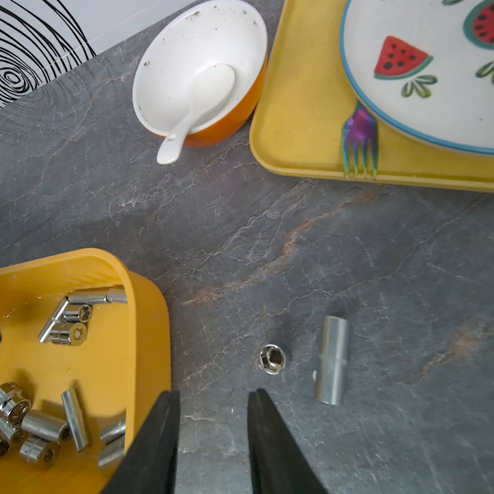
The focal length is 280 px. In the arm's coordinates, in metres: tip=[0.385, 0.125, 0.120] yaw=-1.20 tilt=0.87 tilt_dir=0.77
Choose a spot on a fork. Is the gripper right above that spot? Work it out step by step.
Fork: pixel (361, 131)
Where the gripper would land: (279, 374)
Offset right in the picture: about 0.072 m
Offset up in the picture: about 0.159 m
Picture right, in the arm's axes = (cos(yaw), sin(yaw)) = (cos(-1.20), sin(-1.20)) = (0.362, -0.932)
Picture up, in the arm's axes = (-sin(yaw), cos(yaw)) = (0.932, 0.362)
Move = offset right * picture right + offset up * picture up = 0.072 * (0.362, -0.932) + 0.159 * (0.932, 0.362) = (0.174, -0.010) m
Goal = tip + move = (0.385, 0.125) + (0.174, -0.010) = (0.559, 0.115) m
Length of the move = sqrt(0.174^2 + (-0.010)^2) = 0.174 m
Lined up (within 0.02 m)? 0.174 >= 0.02, so no
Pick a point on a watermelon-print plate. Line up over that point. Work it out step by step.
Watermelon-print plate: pixel (490, 76)
Where the gripper would land: (279, 374)
Offset right in the picture: about 0.147 m
Offset up in the picture: about 0.170 m
Picture right, in the arm's axes = (cos(yaw), sin(yaw)) = (cos(-1.20), sin(-1.20)) = (0.362, -0.932)
Picture up, in the arm's axes = (-sin(yaw), cos(yaw)) = (0.932, 0.362)
Move = offset right * picture right + offset up * picture up = 0.147 * (0.362, -0.932) + 0.170 * (0.932, 0.362) = (0.212, -0.075) m
Goal = tip + move = (0.385, 0.125) + (0.212, -0.075) = (0.597, 0.050) m
Length of the move = sqrt(0.212^2 + (-0.075)^2) = 0.225 m
Lined up to begin with (within 0.02 m)? 0.225 >= 0.02, so no
